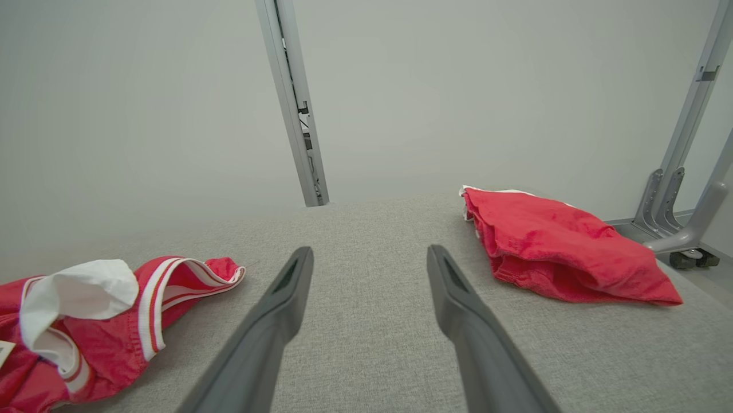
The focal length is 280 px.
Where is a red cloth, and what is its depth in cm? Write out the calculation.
Pixel: (561, 254)
Endpoints: (477, 230), (667, 276)
Apparent size = √((667 − 477)² + (276 − 230)²) = 195 px
Real size ≈ 15.3 cm
Distance = focal length × real size / apparent size = 280 × 15.3 / 195 = 22.0 cm
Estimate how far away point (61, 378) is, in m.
0.159
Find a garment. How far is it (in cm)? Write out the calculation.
Pixel: (87, 314)
Endpoints: (104, 260), (132, 382)
Apparent size = √((132 − 104)² + (382 − 260)²) = 125 px
Real size ≈ 8.6 cm
Distance = focal length × real size / apparent size = 280 × 8.6 / 125 = 19.3 cm
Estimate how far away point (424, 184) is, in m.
0.763
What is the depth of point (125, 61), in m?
0.581
